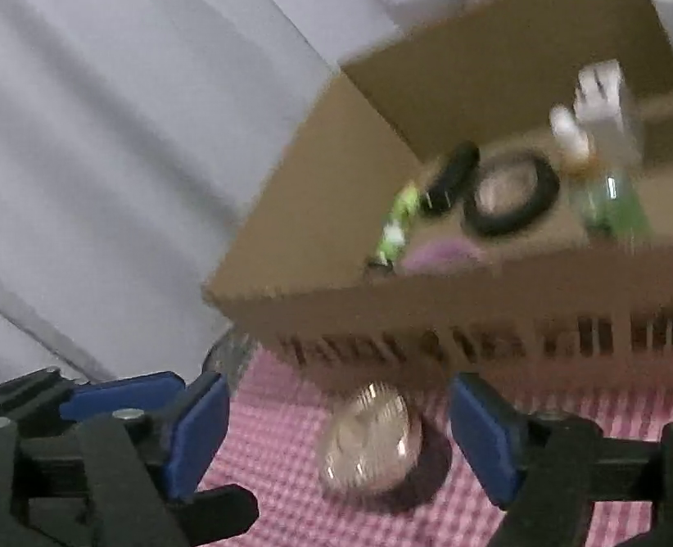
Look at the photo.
How far is the spot at (191, 286) from where the picture was taken?
(1) 257 cm (2) 142 cm
2
Estimate how far from the lens the spot at (366, 254) is.
(1) 22 cm (2) 45 cm
2
What's the range from the camera to the spot at (482, 270)?
(1) 34 cm (2) 52 cm (3) 22 cm (4) 14 cm
3
